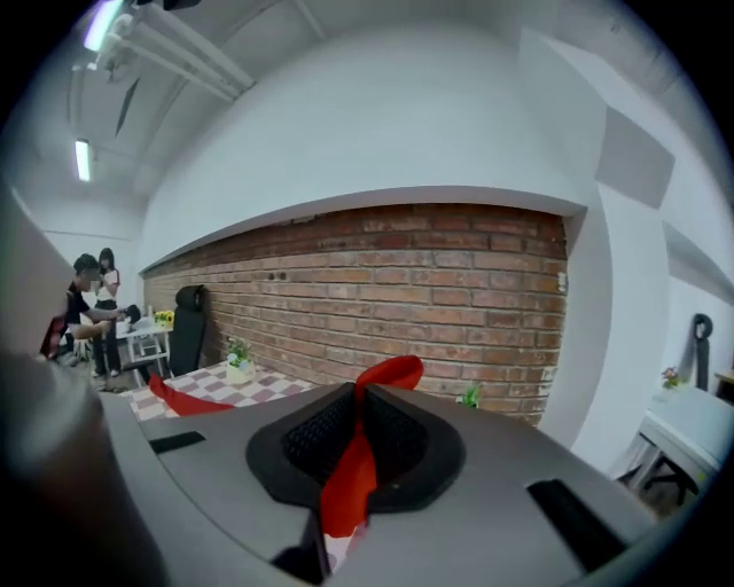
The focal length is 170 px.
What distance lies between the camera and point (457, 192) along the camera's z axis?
1.257 ft

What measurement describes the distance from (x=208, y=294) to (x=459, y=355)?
55.75 inches

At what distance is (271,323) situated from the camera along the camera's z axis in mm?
732

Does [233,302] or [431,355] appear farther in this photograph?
[233,302]

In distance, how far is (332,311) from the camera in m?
0.631

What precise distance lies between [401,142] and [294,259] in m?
0.567

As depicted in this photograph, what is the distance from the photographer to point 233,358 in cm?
56.4

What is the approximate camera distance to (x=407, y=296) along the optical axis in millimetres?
544

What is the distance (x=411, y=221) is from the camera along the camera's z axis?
0.530 m

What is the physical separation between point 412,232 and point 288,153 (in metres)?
0.562

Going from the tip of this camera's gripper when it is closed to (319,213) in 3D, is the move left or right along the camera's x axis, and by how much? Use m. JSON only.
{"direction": "left", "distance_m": 0.147}

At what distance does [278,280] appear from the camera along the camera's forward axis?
0.711 metres

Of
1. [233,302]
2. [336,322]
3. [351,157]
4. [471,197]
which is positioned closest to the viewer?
[471,197]

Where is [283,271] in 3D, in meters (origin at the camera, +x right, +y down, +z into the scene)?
(-0.335, -0.123, 0.699)

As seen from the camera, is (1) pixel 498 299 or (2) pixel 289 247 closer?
(1) pixel 498 299

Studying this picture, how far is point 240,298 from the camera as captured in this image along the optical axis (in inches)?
31.68

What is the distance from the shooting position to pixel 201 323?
776mm

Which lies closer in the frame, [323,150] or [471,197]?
[471,197]

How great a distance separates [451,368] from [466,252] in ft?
1.213

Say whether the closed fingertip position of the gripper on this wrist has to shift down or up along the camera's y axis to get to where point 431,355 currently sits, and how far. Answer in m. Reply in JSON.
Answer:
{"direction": "down", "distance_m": 0.128}

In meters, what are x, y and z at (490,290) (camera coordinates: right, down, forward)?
(0.391, -0.028, 0.461)

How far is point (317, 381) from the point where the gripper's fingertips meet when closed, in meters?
0.648

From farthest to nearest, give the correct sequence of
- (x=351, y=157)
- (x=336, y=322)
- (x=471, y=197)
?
(x=336, y=322) > (x=351, y=157) > (x=471, y=197)

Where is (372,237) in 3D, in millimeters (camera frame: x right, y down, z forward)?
(33, -212, 574)

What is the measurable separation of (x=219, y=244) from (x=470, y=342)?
1.369 meters

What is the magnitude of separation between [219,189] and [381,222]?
2.930 feet

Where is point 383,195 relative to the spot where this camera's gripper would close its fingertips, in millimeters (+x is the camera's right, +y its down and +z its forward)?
(67, -351, 342)
